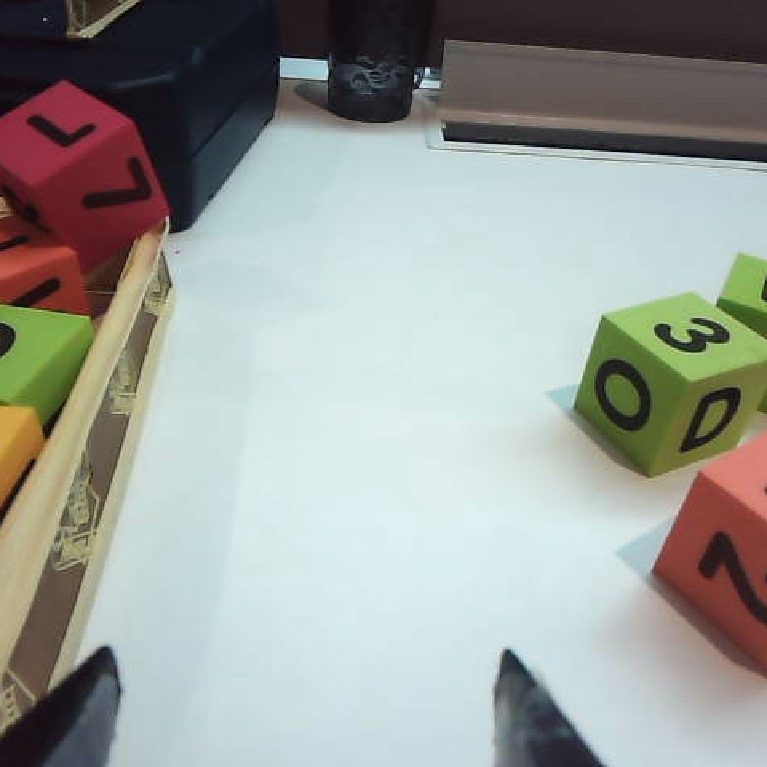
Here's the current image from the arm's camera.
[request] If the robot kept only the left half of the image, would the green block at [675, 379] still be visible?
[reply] no
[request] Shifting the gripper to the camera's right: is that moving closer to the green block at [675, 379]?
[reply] yes
